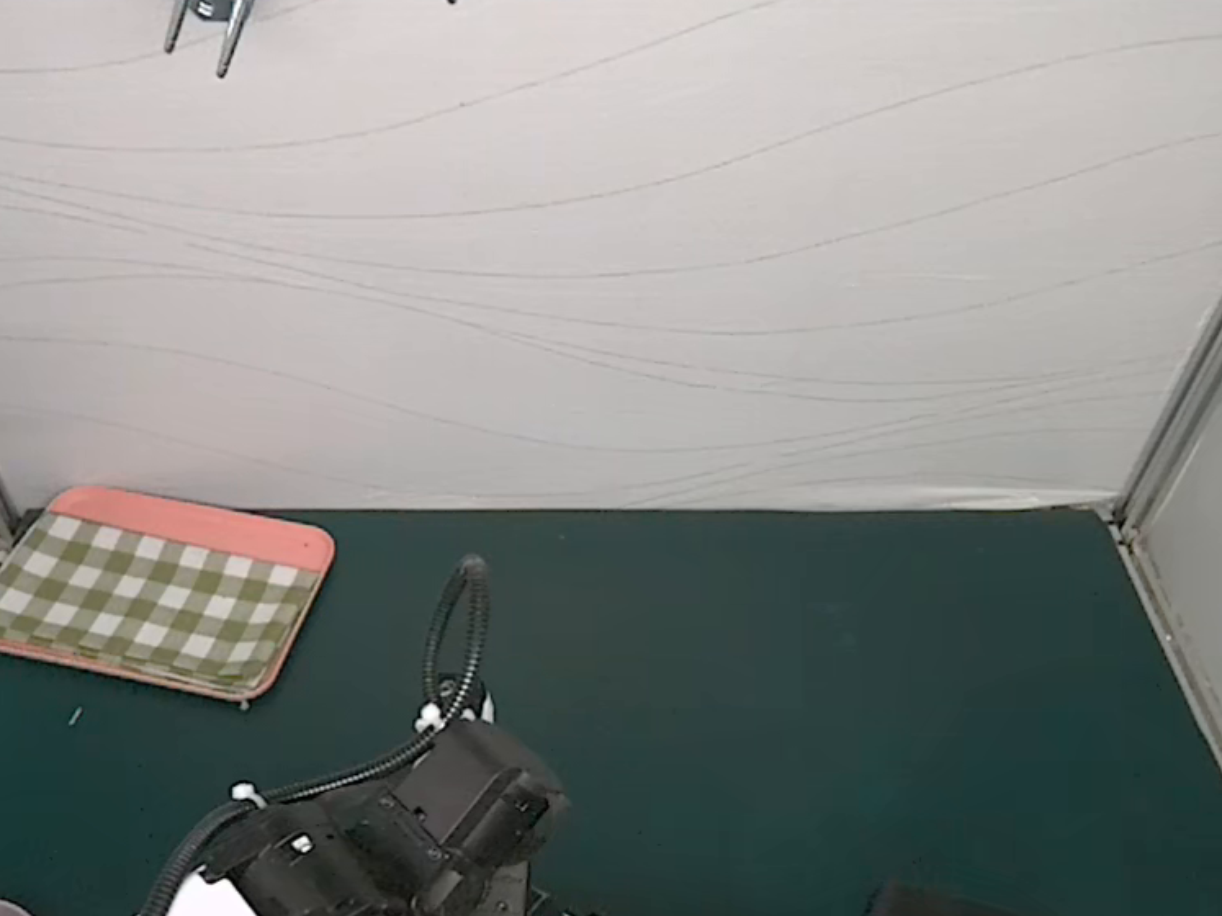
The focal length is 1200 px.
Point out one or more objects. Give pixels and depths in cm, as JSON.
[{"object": "pink plastic tray", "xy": [151, 517], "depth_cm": 123.2}, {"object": "green white checkered cloth", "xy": [113, 597], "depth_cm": 116.2}]
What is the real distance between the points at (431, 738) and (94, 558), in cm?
73.5
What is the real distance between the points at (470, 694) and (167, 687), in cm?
60.5
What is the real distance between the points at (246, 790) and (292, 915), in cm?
8.7
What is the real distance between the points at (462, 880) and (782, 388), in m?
0.756
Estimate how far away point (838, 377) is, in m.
1.163
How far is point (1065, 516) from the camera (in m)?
1.257
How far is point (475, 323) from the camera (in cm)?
111.2
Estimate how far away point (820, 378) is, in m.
1.163
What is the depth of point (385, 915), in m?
0.520
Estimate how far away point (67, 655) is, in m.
1.117
